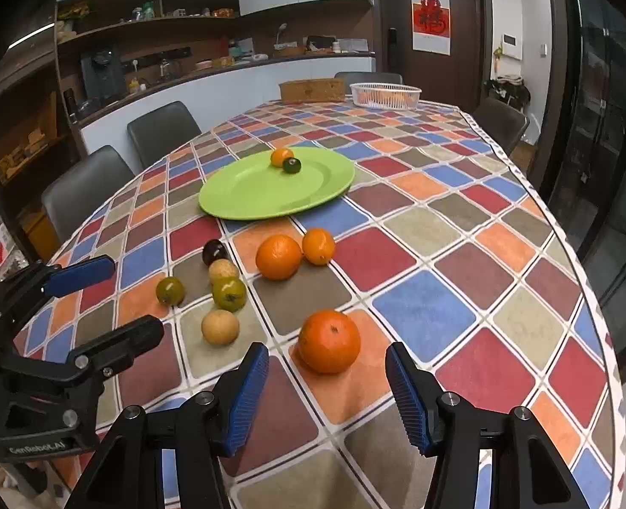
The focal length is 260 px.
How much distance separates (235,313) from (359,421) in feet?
0.420

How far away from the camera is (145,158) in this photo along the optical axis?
36.26 inches

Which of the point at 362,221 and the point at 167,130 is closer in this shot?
the point at 362,221

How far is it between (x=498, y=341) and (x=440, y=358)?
56mm

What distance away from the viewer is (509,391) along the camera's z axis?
0.420ft

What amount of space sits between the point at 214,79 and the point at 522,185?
1682 millimetres

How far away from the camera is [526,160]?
1.335 m

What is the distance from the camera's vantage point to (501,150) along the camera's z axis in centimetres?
46.5

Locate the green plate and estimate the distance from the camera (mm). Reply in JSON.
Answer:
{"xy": [246, 196], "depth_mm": 344}

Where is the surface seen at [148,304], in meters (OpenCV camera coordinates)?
(-0.166, 0.046, 0.223)

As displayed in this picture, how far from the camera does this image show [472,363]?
0.494 feet

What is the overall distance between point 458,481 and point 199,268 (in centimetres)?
26.6

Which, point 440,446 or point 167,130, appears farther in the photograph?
point 167,130

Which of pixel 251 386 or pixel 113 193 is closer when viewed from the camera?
pixel 251 386

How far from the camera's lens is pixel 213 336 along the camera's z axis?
17.3 centimetres

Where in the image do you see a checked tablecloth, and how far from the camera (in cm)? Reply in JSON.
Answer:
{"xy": [425, 307], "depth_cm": 19.3}

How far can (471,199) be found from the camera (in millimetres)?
310

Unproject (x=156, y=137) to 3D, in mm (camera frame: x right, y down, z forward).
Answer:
(-716, -546, 961)

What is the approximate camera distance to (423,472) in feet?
0.339
